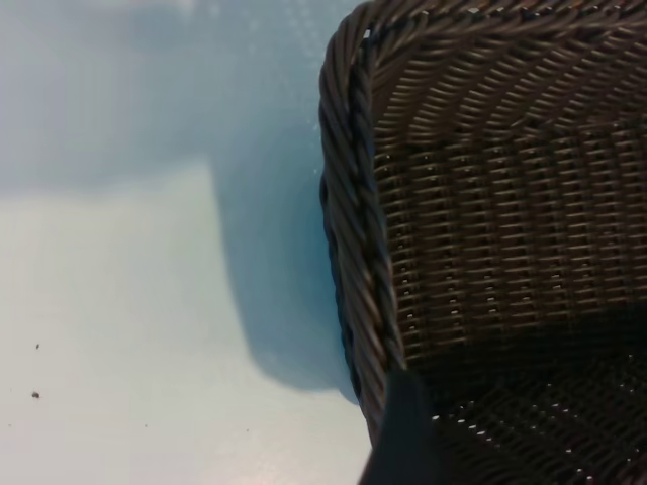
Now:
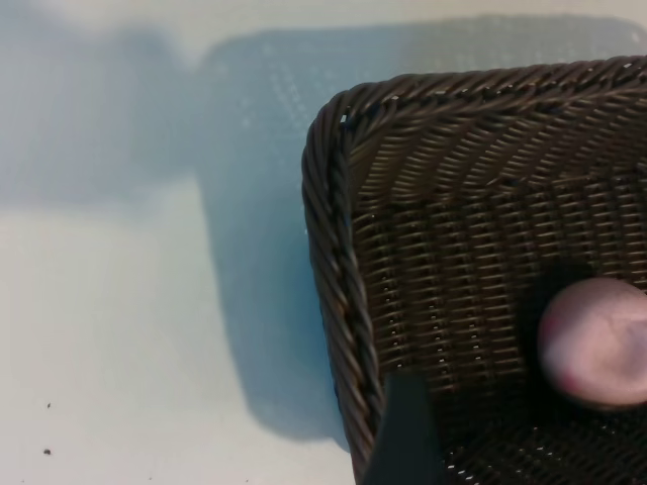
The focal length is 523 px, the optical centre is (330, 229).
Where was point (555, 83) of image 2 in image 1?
[597, 8]
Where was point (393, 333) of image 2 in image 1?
[405, 282]
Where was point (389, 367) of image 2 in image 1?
[400, 316]
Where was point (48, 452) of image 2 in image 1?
[36, 395]
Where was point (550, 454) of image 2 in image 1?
[566, 411]
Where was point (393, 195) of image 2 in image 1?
[410, 134]
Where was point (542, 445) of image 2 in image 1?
[557, 401]
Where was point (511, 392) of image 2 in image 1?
[525, 346]
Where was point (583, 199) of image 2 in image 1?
[610, 147]
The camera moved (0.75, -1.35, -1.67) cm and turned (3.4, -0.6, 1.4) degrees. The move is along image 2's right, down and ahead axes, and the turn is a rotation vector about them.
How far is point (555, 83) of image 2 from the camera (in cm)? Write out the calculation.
Match in image 1: (597, 8)
Lens distortion: small
Corrected for the turn = (597, 8) rotated by (-3.4, 0.6, -1.4) degrees = (593, 36)
Shift in y = 36 − 83 = -47 px
Pixels from centre = 36 − 229 = -193 px
Depth = (focal length × move down − pixels from centre × move ahead) / shift = (523 × (-1.35) − (-193) × (-1.67)) / (-47) = (-706.05 − 322.31) / (-47) = -1028.36 / (-47) = 21.9 cm
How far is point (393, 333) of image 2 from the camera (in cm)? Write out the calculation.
Match in image 1: (405, 282)
Lens distortion: small
Corrected for the turn = (405, 282) rotated by (-3.4, 0.6, -1.4) degrees = (413, 312)
Shift in y = 312 − 333 = -21 px
Pixels from centre = 312 − 229 = 83 px
Depth = (focal length × move down − pixels from centre × move ahead) / shift = (523 × (-1.35) − 83 × (-1.67)) / (-21) = (-706.05 − (-138.61)) / (-21) = -567.44 / (-21) = 27.0 cm
